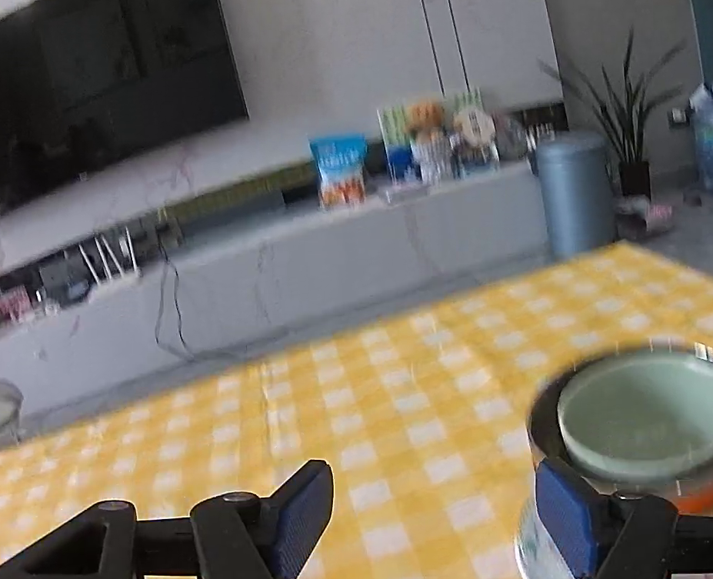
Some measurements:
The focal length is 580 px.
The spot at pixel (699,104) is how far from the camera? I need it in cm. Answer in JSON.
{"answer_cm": 204.4}
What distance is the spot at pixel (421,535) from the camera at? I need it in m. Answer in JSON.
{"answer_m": 0.366}
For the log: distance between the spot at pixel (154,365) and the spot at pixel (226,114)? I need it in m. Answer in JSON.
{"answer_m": 0.859}
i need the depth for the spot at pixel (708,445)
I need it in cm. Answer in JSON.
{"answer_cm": 21.5}
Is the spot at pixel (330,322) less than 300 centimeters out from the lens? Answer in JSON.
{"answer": true}
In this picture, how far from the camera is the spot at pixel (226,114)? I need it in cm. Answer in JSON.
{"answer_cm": 181.7}
